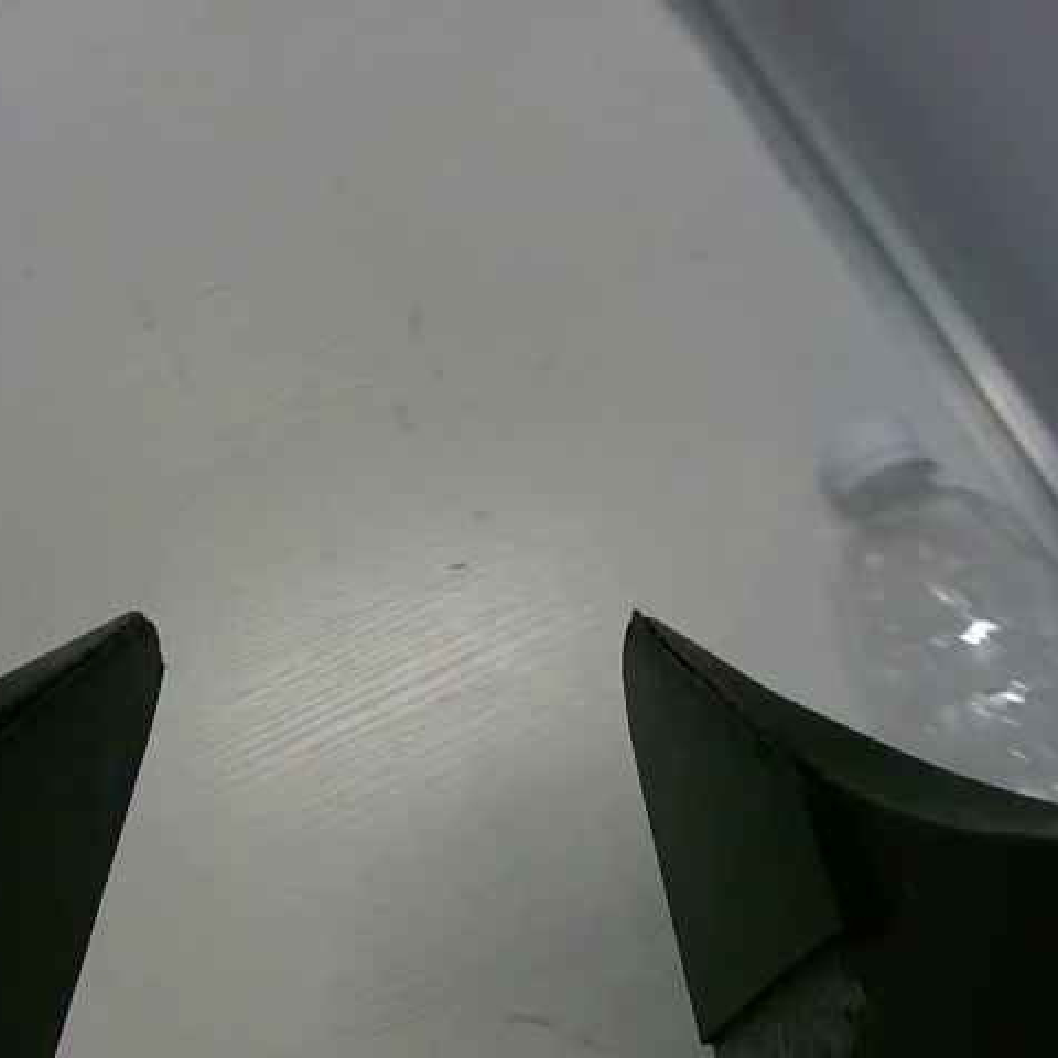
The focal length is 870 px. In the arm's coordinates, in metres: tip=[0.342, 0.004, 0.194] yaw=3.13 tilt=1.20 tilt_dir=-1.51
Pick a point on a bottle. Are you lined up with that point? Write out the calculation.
Bottle: at (986, 671)
Where the gripper would land if lowered straight down: (505, 730)
Offset right in the image ≈ 0.167 m
Offset up in the image ≈ 0.018 m
Image right, in the arm's axes = (cos(yaw), sin(yaw)) = (cos(3.13), sin(3.13)) = (-1.000, 0.012)
Image up, in the arm's axes = (-sin(yaw), cos(yaw)) = (-0.012, -1.000)
Move = offset right * image right + offset up * image up = 0.167 * (-1.000, 0.012) + 0.018 * (-0.012, -1.000) = (-0.167, -0.016) m
Goal = tip + move = (0.342, 0.004) + (-0.167, -0.016) = (0.175, -0.012) m
Length of the move = sqrt((-0.167)^2 + (-0.016)^2) = 0.168 m
Lined up (within 0.02 m)? 0.168 >= 0.02, so no
